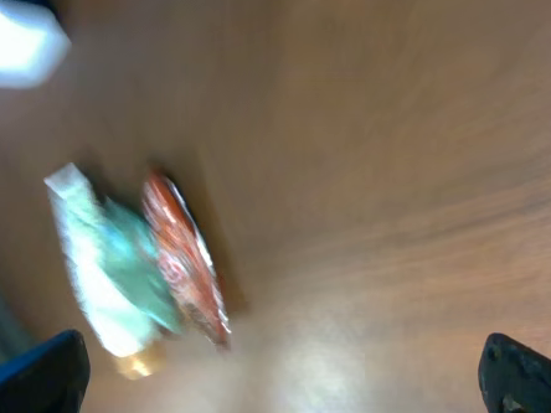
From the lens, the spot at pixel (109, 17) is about 12.9 inches away.
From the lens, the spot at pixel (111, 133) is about 14.9 inches away.
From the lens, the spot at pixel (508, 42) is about 8.1 inches away.
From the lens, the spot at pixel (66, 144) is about 16.4 inches away.
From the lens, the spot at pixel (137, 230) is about 14.4 inches away.
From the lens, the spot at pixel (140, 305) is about 14.0 inches away.
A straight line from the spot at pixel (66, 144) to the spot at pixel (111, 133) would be 2.9 inches long.
